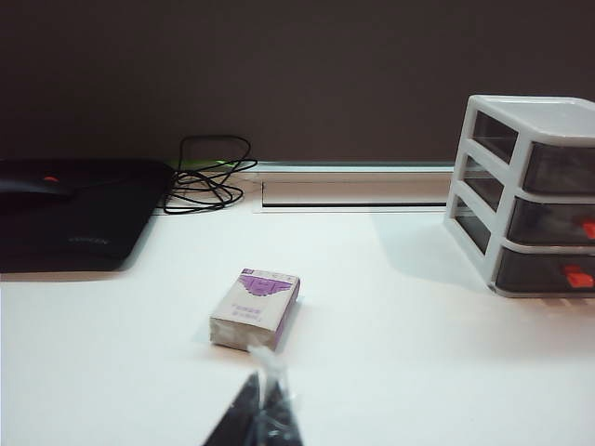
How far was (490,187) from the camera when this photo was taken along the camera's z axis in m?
0.43

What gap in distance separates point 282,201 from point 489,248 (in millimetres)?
283

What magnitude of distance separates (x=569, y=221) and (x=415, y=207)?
0.23 meters

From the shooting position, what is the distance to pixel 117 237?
0.44 meters

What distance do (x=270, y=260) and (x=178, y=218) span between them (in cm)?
15.3

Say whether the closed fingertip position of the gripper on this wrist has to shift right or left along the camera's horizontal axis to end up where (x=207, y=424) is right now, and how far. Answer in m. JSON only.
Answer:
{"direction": "left", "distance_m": 0.053}

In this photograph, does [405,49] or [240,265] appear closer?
[240,265]

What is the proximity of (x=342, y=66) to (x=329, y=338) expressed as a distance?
41.9 centimetres

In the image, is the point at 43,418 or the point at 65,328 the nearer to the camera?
the point at 43,418

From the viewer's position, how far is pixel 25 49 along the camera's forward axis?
577 millimetres

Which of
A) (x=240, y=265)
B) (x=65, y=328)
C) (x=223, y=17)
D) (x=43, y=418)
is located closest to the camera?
(x=43, y=418)

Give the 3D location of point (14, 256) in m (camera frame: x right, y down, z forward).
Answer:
(-0.281, 0.032, 0.410)

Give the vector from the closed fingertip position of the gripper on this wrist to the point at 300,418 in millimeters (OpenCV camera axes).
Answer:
(6, 90, 184)

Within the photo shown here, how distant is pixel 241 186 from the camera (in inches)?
25.12

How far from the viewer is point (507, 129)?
394 mm

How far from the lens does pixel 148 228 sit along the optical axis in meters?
0.51

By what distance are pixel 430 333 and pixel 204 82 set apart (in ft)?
1.53

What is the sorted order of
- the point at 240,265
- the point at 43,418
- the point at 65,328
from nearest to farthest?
the point at 43,418
the point at 65,328
the point at 240,265

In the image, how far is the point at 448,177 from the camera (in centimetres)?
68.4

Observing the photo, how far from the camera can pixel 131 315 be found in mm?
366

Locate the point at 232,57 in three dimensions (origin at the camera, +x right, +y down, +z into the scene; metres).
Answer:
(-0.103, -0.236, 0.598)

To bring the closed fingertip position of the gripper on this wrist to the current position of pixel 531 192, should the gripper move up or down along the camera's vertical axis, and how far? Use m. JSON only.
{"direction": "up", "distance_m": 0.064}

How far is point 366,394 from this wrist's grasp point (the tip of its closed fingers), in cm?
22.5

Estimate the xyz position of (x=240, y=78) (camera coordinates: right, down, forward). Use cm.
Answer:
(-9.4, -21.1, 61.3)

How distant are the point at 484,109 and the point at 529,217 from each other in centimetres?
12.6

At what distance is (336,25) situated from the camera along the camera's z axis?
0.59m
